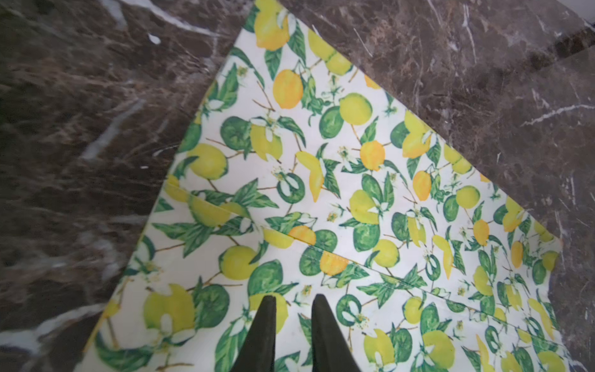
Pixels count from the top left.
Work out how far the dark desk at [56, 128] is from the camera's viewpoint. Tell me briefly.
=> Approximately 10.6 centimetres.
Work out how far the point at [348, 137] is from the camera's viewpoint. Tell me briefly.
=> Approximately 16.2 centimetres.
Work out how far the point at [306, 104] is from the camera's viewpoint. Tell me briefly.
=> Approximately 15.0 centimetres.
